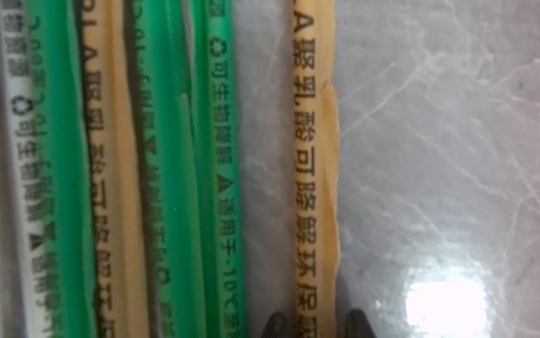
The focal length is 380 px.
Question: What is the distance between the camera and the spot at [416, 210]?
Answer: 9.4 cm.

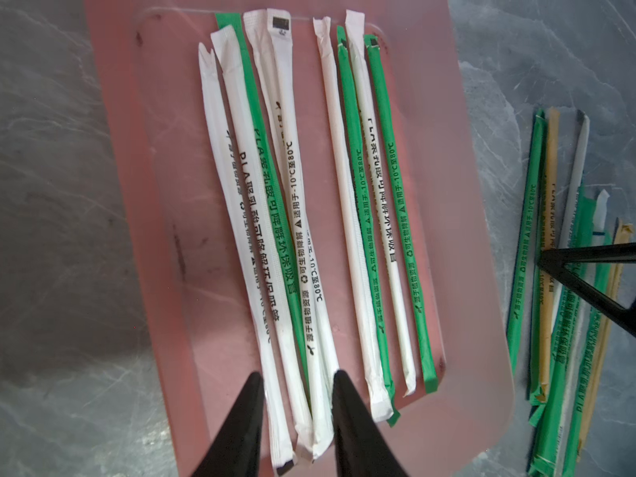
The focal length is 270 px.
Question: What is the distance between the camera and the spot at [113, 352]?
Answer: 12.4 cm.

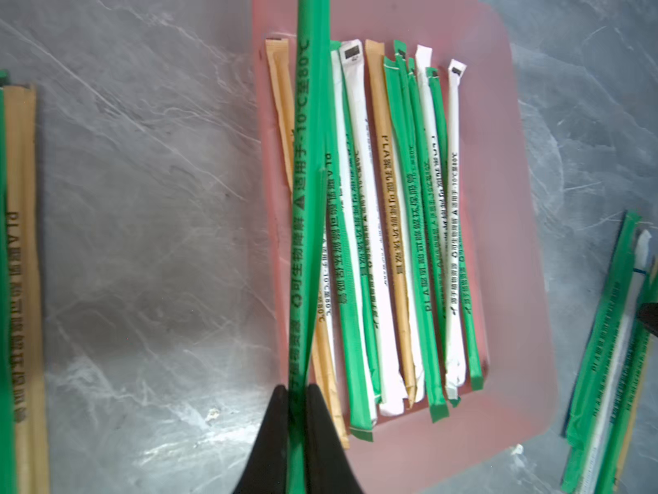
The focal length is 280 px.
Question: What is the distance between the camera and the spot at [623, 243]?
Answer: 32.5 cm.

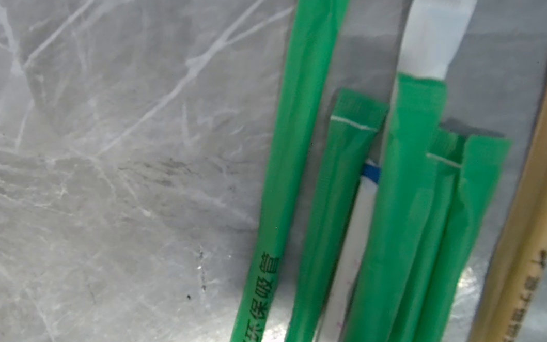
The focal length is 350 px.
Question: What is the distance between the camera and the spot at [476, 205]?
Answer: 10.3 cm.

